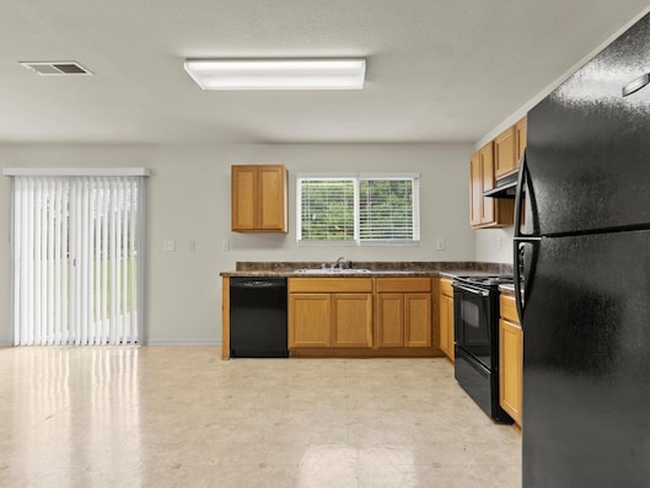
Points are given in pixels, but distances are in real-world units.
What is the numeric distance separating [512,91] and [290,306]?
2.90 metres

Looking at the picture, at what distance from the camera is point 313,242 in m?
5.38

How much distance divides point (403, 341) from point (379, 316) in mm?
360

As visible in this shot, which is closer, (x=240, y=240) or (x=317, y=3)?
(x=317, y=3)

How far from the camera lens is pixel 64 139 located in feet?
17.1

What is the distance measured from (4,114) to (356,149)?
3.60m

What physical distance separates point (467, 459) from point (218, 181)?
415cm

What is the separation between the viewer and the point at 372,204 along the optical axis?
213 inches

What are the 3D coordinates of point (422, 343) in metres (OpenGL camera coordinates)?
(1.01, -1.03, -4.60)

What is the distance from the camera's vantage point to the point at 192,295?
5400 mm

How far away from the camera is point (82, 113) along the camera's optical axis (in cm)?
424

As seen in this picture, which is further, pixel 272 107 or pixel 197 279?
pixel 197 279

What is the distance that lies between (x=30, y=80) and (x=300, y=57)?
6.90ft

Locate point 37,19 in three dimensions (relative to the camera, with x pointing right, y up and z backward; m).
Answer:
(-1.60, 1.25, -2.51)

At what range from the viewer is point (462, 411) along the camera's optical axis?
10.2ft

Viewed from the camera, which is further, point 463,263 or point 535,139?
point 463,263

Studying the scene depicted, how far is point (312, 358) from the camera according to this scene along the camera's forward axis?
472cm

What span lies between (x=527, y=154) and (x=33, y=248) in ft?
18.9

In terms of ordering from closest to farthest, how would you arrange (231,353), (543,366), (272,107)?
(543,366) < (272,107) < (231,353)

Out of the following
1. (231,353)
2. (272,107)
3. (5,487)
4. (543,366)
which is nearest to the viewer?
(543,366)

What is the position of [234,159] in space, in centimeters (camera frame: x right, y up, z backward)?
(-110, 103, -543)

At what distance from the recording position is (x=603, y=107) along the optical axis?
3.82 ft

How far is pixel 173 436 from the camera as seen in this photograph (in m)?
2.71
